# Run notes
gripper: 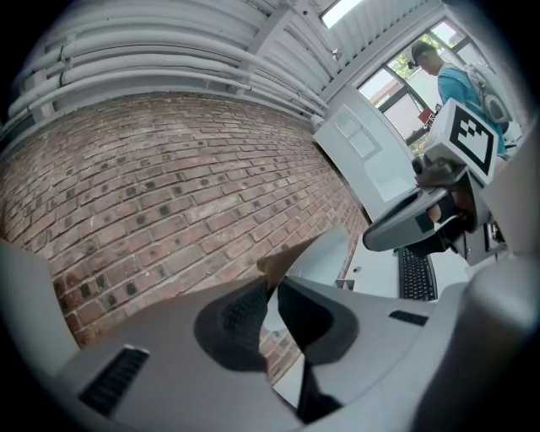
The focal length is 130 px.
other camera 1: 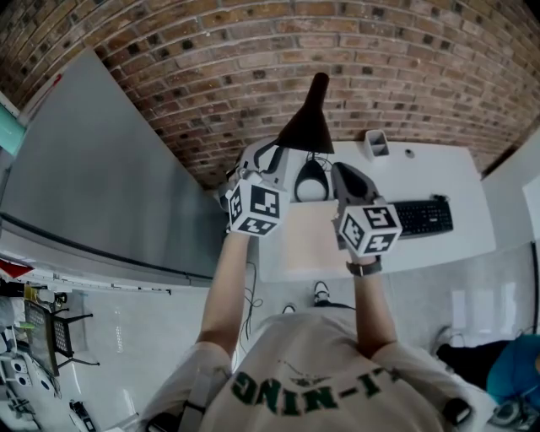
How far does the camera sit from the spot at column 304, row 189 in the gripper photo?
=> 84.9 centimetres.
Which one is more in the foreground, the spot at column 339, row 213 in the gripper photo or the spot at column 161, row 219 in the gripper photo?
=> The spot at column 161, row 219 in the gripper photo.
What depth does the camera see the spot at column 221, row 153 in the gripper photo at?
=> 58.5 centimetres.
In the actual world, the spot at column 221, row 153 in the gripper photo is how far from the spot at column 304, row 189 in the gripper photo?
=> 56.4 centimetres.
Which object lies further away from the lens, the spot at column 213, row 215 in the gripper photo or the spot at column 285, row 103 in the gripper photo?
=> The spot at column 285, row 103 in the gripper photo.
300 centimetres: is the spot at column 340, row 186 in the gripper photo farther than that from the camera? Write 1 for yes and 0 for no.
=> 0
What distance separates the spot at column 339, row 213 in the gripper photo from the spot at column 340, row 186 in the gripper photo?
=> 47.3 centimetres.
